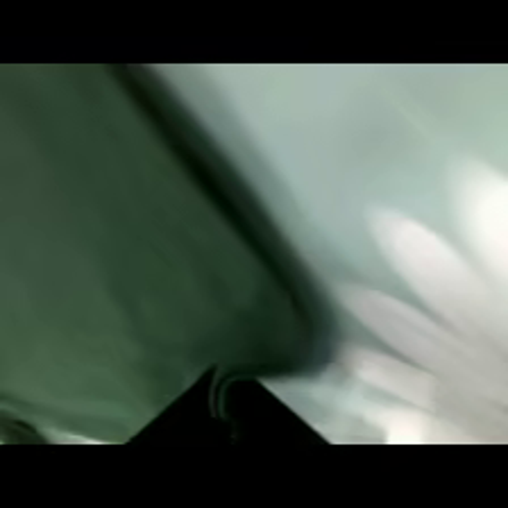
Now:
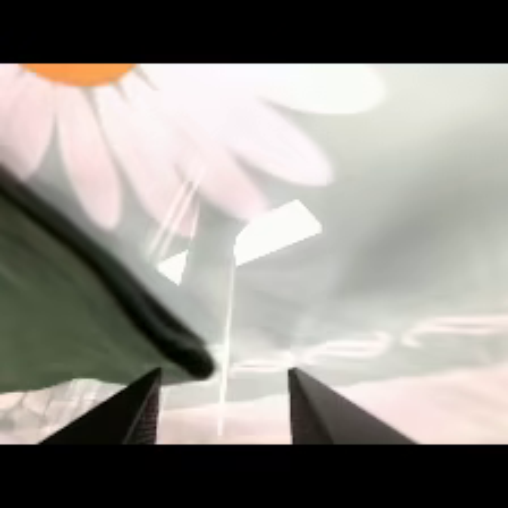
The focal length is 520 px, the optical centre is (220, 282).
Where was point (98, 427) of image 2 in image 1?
on the gripper
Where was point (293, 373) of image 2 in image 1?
on the gripper
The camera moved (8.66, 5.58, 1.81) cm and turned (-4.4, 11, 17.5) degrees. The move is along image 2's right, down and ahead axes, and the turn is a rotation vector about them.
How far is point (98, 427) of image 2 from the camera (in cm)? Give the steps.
In image 1: it moves with the camera, so can't triangulate
Estimated depth: about 14.0 cm
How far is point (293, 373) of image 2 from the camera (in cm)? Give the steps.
In image 1: it moves with the camera, so can't triangulate
Estimated depth: about 18.9 cm
